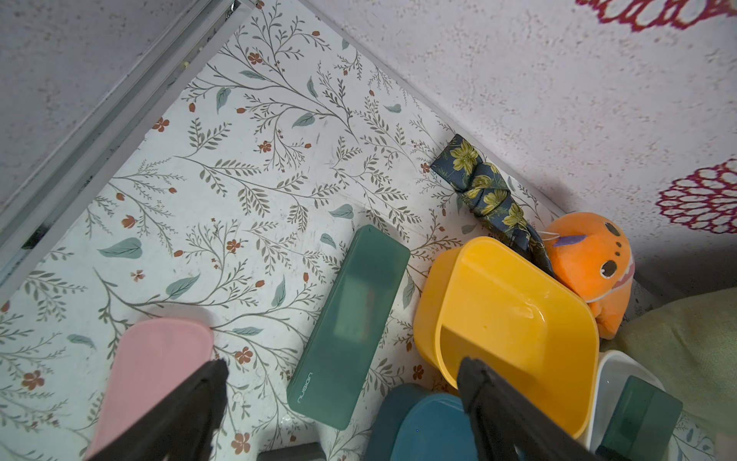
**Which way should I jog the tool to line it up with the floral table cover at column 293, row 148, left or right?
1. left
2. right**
1

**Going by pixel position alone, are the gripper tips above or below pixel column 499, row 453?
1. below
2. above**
2

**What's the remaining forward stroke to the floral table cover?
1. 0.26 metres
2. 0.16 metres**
1

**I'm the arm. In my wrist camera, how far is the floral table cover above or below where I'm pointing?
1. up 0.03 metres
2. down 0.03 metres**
1

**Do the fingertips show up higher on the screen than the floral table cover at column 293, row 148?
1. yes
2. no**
2

